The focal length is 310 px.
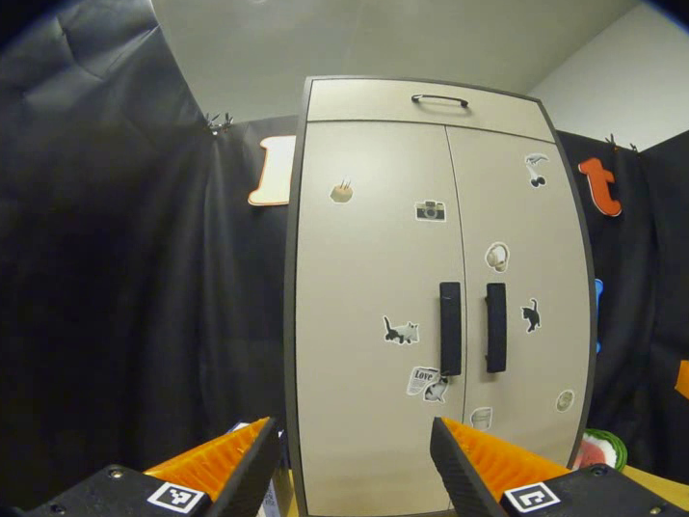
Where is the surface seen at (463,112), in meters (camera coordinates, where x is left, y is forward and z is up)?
(-0.222, 0.502, 0.326)

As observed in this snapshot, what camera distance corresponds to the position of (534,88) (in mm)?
1536

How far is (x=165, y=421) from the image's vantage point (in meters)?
0.58

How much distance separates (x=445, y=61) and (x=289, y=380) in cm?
210.9

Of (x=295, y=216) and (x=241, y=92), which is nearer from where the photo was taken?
(x=295, y=216)

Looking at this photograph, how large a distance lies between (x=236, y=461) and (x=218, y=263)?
0.87 meters

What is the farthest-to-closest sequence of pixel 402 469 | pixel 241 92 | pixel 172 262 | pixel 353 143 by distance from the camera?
pixel 241 92
pixel 172 262
pixel 353 143
pixel 402 469

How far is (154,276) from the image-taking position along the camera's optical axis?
66.4 cm

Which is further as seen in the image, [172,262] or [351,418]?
[172,262]

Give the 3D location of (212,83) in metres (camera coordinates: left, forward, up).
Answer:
(0.859, 1.573, 1.319)

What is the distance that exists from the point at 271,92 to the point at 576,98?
186.5 centimetres

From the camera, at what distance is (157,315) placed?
2.186 feet

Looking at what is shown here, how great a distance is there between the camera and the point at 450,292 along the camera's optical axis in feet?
1.26

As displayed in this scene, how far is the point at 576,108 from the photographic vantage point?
1215mm

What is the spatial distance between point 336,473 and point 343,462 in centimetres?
2.7

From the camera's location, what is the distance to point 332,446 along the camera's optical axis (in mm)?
372

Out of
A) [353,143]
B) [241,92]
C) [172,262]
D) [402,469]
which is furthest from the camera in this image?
[241,92]

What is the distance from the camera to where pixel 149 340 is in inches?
24.37

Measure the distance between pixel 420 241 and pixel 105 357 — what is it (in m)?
0.63

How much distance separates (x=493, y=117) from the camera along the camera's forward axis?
499mm

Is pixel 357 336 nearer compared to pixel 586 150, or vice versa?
pixel 357 336

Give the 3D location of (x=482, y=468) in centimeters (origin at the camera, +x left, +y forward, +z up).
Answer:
(-5.2, 8.2, -8.8)

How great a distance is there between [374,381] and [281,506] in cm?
43.5
